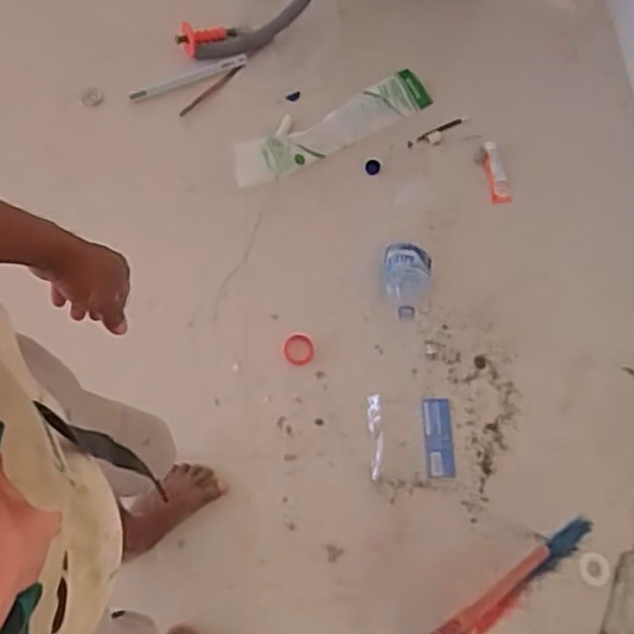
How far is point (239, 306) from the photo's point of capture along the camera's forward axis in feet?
4.766

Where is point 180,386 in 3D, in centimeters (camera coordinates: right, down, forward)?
(-25.7, 12.5, 139.6)

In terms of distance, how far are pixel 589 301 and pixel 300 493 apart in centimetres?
68.2

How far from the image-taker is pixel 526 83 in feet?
5.274

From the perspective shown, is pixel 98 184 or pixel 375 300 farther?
pixel 98 184

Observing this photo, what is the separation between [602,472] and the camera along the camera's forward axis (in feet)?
4.477

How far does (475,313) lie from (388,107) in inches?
19.70

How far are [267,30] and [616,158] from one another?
836mm

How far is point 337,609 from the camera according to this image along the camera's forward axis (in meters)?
1.307

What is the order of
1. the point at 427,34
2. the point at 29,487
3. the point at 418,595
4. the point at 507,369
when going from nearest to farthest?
the point at 29,487, the point at 418,595, the point at 507,369, the point at 427,34

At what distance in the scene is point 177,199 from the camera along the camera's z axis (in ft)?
5.172

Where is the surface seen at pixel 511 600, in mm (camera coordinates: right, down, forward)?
(290, 413, 1165)

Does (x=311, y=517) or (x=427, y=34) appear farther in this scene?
(x=427, y=34)

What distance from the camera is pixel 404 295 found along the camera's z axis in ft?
4.627

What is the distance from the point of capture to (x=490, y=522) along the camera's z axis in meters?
1.345

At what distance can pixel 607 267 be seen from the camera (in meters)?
1.488

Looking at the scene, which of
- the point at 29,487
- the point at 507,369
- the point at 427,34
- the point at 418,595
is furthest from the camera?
the point at 427,34

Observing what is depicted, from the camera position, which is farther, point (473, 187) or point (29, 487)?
point (473, 187)

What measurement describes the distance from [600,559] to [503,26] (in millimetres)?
1149

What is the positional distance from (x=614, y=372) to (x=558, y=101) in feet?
1.988

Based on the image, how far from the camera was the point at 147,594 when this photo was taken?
129.1 cm

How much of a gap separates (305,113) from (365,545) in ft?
2.892

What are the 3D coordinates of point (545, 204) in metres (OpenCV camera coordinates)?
(0.481, -0.241, 1.510)
